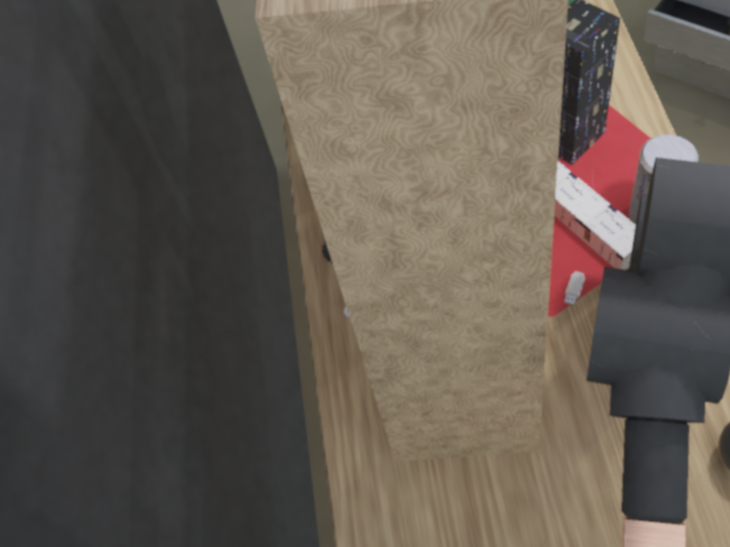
> From the camera's point of view, is the plug @ (574, 288) or the spot at (326, 501) farther away?
The spot at (326, 501)
> The spot at (705, 141) and the box @ (593, 219): which one is nearer to the camera?
The box @ (593, 219)
> Of the two, the spot at (600, 216) and the spot at (356, 189), which one is farther back?
The spot at (600, 216)
> is the spot at (525, 447) more distant from the lens than the spot at (181, 111)
Write 1 for yes and 0 for no.
0
> Estimate the camera's range to the spot at (297, 65).
Around 47.4 cm
